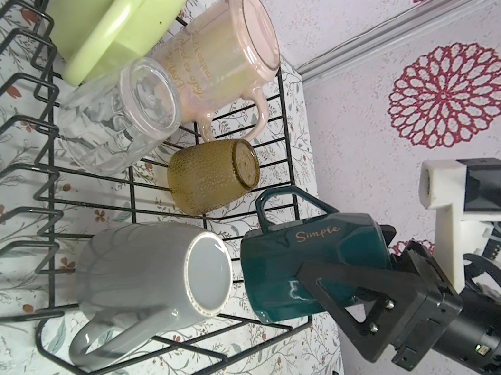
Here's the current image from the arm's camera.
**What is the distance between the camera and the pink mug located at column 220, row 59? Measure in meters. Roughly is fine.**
0.29 meters

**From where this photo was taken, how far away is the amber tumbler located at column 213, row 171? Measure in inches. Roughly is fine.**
13 inches

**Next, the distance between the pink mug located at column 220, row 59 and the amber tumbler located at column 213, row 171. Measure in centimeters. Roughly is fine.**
10 centimeters

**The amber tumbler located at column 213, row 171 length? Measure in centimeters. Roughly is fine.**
10 centimeters

